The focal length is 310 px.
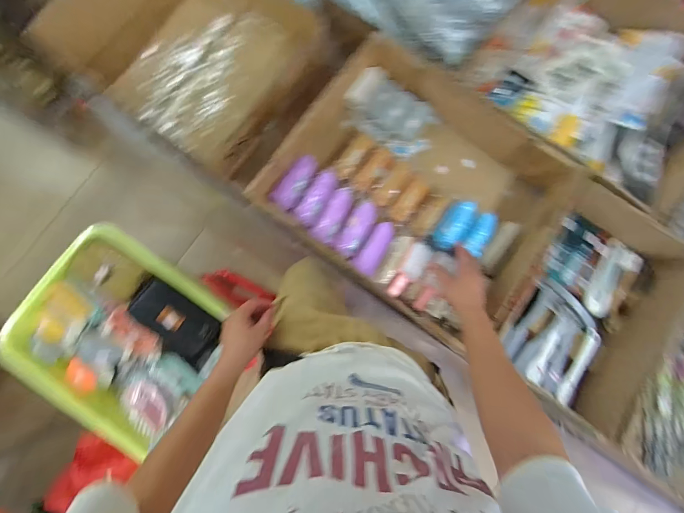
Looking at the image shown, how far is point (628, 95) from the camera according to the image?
0.768m

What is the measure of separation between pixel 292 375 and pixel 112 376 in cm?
61.7

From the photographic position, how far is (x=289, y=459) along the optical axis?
0.896ft

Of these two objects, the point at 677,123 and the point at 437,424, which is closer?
the point at 437,424

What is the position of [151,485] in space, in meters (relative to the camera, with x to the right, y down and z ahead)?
(-0.226, 0.273, 0.371)

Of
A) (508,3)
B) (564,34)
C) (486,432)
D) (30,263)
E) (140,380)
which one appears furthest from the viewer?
(30,263)

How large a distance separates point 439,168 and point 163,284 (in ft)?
2.488

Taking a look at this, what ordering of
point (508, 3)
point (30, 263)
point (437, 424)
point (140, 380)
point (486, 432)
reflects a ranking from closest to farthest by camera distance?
point (437, 424) → point (486, 432) → point (508, 3) → point (140, 380) → point (30, 263)

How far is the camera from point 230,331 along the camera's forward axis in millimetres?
536

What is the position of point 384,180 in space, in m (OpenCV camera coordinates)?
(0.105, -0.188, 0.769)

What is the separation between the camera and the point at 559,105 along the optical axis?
0.792 metres

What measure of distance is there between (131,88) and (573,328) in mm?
1215

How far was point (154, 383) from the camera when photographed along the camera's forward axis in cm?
76.3

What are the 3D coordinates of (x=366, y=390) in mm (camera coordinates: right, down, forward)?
(32, 173, 404)

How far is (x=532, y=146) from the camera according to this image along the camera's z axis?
2.448 ft

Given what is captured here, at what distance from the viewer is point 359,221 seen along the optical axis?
2.434 ft

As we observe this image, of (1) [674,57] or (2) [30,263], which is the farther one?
(2) [30,263]

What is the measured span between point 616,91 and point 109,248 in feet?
4.237

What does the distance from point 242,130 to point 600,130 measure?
0.885 meters

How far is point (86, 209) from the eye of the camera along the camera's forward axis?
61.61 inches

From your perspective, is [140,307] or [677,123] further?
[677,123]

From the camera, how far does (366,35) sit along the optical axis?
29.25 inches

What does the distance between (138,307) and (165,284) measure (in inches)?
2.94
